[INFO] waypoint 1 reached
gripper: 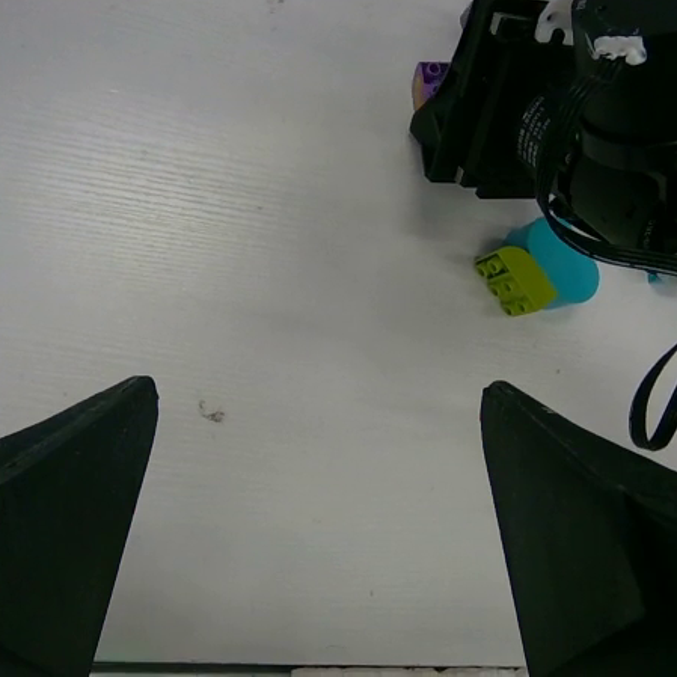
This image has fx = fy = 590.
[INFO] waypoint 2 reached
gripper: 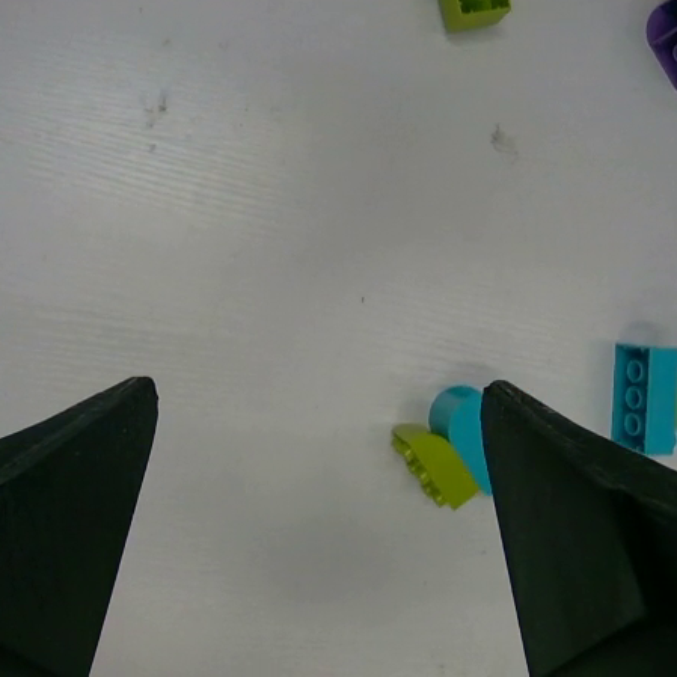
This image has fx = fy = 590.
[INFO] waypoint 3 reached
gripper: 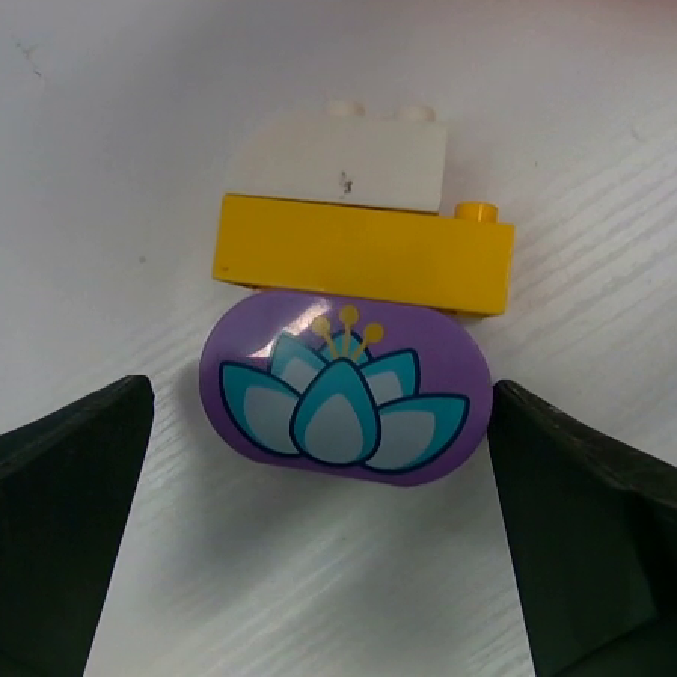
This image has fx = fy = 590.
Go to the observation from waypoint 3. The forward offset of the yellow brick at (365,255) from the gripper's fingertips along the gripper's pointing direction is 0.005 metres.
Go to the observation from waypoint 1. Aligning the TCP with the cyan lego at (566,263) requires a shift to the right.
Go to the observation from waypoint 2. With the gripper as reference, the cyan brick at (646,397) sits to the right.
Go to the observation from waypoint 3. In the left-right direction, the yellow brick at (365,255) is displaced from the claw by 0.011 metres to the right.
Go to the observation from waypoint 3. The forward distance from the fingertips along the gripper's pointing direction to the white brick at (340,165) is 0.021 metres.
